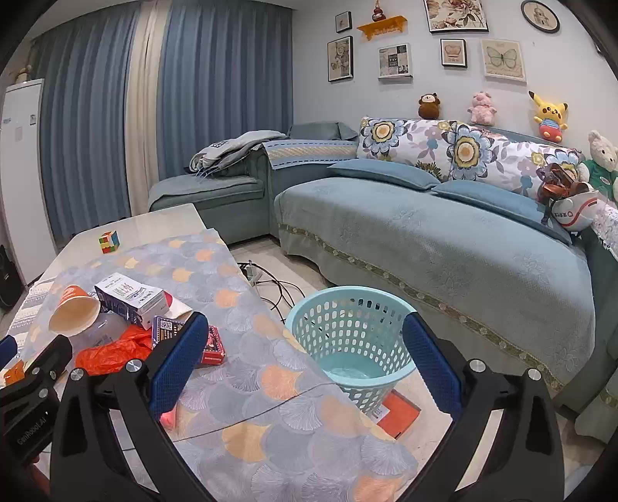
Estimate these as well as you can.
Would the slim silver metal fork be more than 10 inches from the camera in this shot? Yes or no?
I can't answer that: there isn't a slim silver metal fork in the photo.
